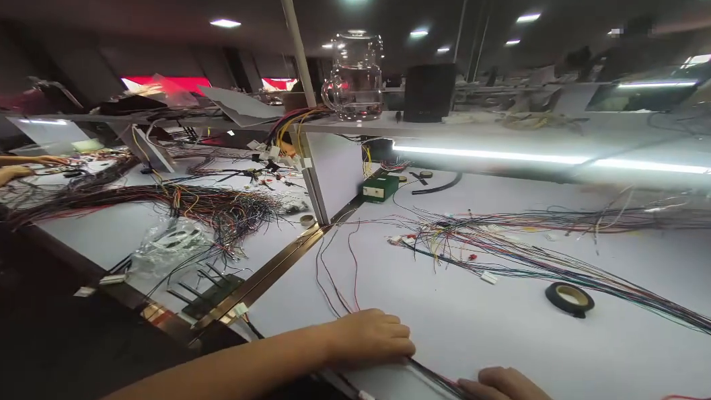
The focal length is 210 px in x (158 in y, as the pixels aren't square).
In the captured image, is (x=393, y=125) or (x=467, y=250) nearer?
(x=393, y=125)

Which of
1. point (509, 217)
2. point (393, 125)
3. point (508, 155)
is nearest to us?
point (508, 155)

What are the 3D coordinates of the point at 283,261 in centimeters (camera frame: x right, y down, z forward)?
(-16.3, 18.6, 50.8)

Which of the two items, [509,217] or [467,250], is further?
[509,217]

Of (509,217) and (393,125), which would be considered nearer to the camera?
(393,125)

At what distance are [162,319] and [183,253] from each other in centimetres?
16.2

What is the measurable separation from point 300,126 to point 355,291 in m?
0.44

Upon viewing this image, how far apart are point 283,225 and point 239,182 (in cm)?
45.5

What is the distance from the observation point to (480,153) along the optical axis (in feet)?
1.03

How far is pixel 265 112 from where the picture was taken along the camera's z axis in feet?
1.53

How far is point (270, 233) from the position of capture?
23.86 inches

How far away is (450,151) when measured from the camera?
334 mm

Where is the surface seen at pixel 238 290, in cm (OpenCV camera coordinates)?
(-23.6, 24.4, 45.8)

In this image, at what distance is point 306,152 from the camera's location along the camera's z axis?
17.68 inches

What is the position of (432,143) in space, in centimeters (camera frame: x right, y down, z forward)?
(12.8, -12.5, 34.1)

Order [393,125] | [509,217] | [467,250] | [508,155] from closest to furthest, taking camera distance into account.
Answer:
[508,155] → [393,125] → [467,250] → [509,217]

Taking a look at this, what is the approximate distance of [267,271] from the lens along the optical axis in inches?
19.14

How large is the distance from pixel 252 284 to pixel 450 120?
566mm

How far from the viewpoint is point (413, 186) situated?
0.79 m

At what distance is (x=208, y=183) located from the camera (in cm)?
94.5

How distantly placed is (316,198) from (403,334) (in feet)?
1.28

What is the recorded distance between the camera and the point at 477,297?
40.4 centimetres

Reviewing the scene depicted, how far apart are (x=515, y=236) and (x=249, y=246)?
0.67 meters
